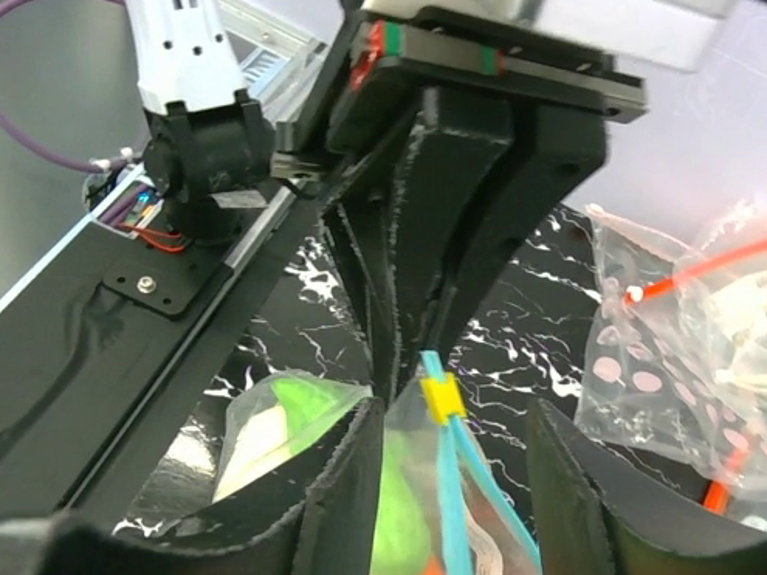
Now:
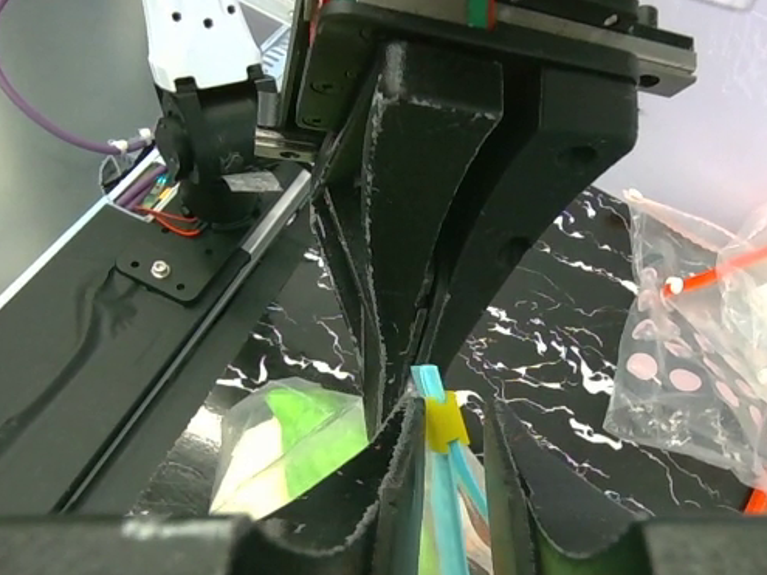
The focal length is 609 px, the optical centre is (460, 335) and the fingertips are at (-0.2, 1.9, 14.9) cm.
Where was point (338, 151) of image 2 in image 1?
[361, 170]
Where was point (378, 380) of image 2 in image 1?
[392, 365]
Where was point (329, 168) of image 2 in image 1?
[347, 185]
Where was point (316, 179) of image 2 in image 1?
[330, 195]
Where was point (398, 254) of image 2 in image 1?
[417, 254]
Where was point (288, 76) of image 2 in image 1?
[316, 109]
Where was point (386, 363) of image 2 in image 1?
[401, 349]
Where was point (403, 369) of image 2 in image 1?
[415, 354]
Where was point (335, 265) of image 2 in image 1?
[343, 270]
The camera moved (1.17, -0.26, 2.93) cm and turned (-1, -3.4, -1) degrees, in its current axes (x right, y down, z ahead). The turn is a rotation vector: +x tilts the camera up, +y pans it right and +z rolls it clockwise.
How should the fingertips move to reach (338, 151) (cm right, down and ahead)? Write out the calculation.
Same point in image 1: (361, 170)
Lens distortion: small
Without the rotation = (361, 170) rotated by (1, 3.4, 1) degrees = (400, 158)
Disparity in x = 400 - 338 = 62 px
Pixels from centre = 400 - 460 = -60 px
Depth = (focal length * move right - pixels from centre * move ahead) / disparity = (609 * 1.17 - (-60) * 2.93) / 62 = (712.53 - (-175.8)) / 62 = 888.33 / 62 = 14.3 cm
Right of the camera = (x - centre x) * depth / focal length = (338 - 460) * 14.3 / 609 = -2.9 cm
Down from the camera = (y - centre y) * depth / focal length = (151 - 335) * 14.3 / 609 = -4.3 cm
Offset = (right, down, depth) - fingertips = (-2.9, -4.3, 14.3) - (-0.2, 1.9, 14.9) = (-2.7, -6.2, -0.6) cm
Is that point where the fingertips would close? no
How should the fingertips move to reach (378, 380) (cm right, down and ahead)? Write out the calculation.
Same point in image 1: (392, 365)
Lens distortion: small
Without the rotation = (392, 365) rotated by (1, 3.4, 1) degrees = (428, 353)
Disparity in x = 428 - 378 = 50 px
Pixels from centre = 428 - 460 = -32 px
Depth = (focal length * move right - pixels from centre * move ahead) / disparity = (609 * 1.17 - (-32) * 2.93) / 50 = (712.53 - (-93.76)) / 50 = 806.29 / 50 = 16.1 cm
Right of the camera = (x - centre x) * depth / focal length = (378 - 460) * 16.1 / 609 = -2.2 cm
Down from the camera = (y - centre y) * depth / focal length = (380 - 335) * 16.1 / 609 = 1.2 cm
Offset = (right, down, depth) - fingertips = (-2.2, 1.2, 16.1) - (-0.2, 1.9, 14.9) = (-2.0, -0.7, 1.2) cm
Is that point where the fingertips would close? maybe
